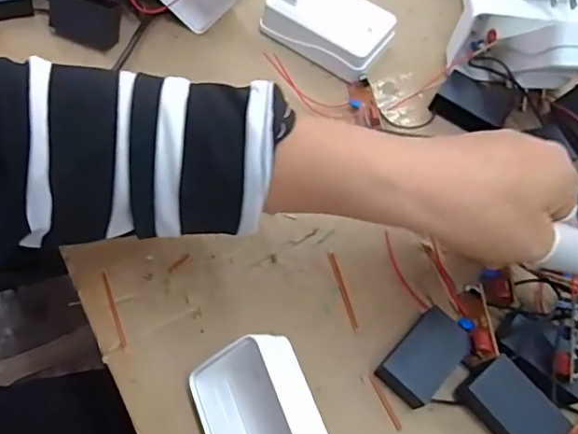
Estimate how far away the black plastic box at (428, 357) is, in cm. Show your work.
Endpoints: (455, 319), (394, 393)
Physical size ~ 5.2 cm
Size in pixels = sqrt((455 - 394)**2 + (393 - 319)**2) = 96 px
Focal length ~ 550 px
Distance = focal length * physical size / size in pixels = 550 * 5.2 / 96 = 29.8 cm
